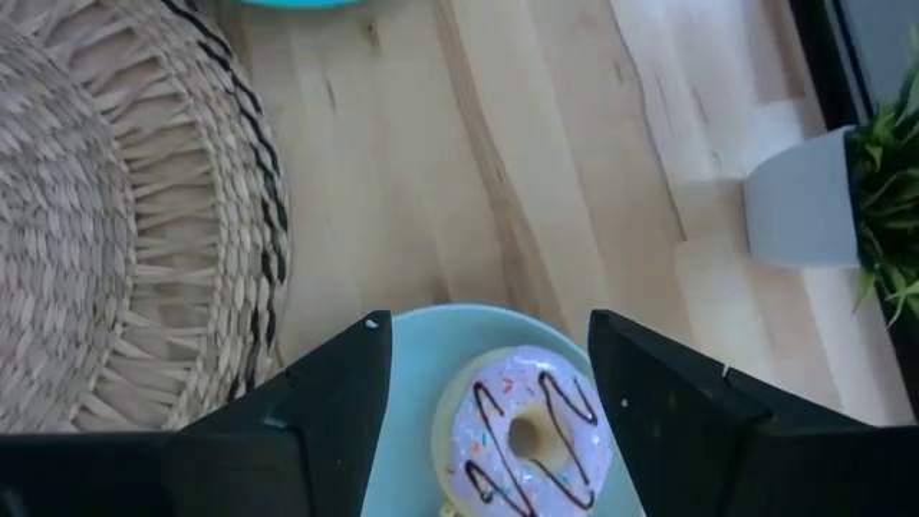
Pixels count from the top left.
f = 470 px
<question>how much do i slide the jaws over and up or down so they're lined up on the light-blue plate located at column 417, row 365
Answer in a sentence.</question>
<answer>Correction is 0.030 meters left and 0.072 meters down.</answer>
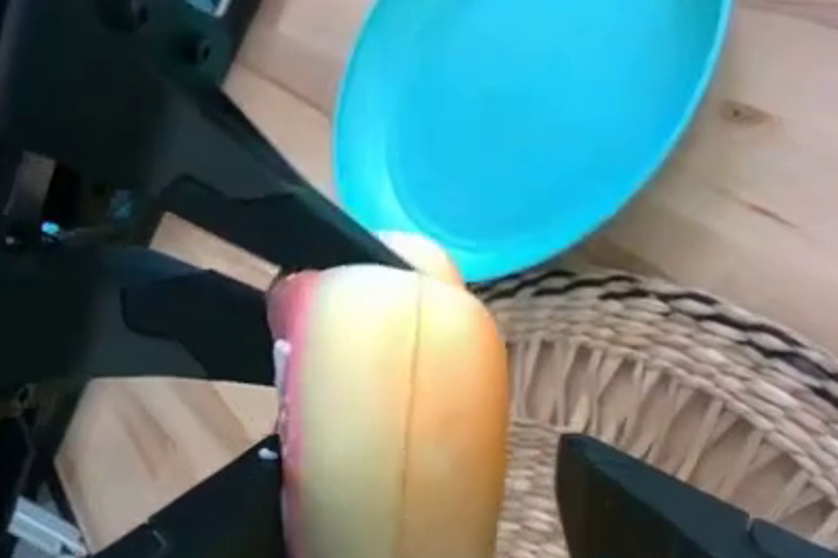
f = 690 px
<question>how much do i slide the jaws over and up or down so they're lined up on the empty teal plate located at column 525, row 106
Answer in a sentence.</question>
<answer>Correction is 0.057 meters right and 0.052 meters up.</answer>
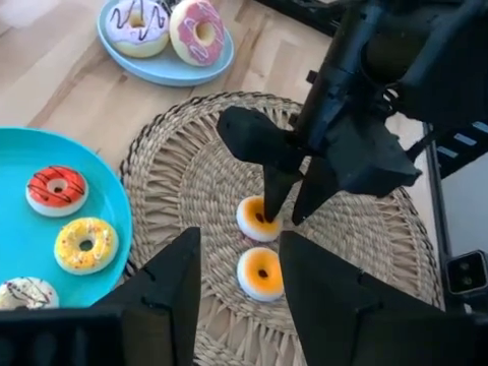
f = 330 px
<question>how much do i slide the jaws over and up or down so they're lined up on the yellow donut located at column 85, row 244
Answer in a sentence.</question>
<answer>Correction is 0.119 meters left and 0.085 meters down.</answer>
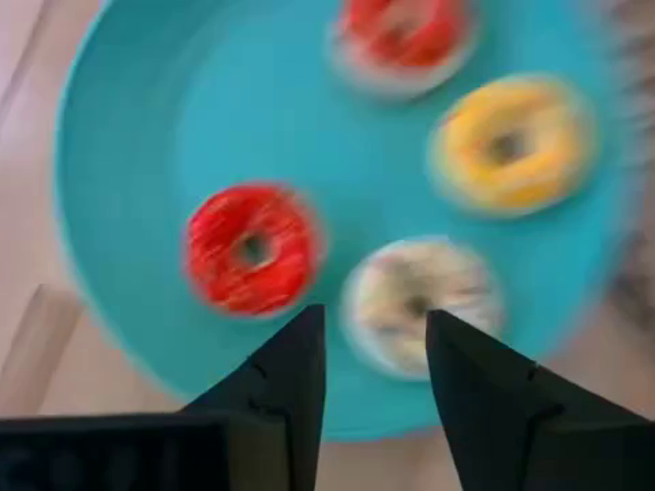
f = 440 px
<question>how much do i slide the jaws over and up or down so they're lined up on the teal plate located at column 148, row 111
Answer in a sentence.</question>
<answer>Correction is 0.084 meters left and 0.048 meters up.</answer>
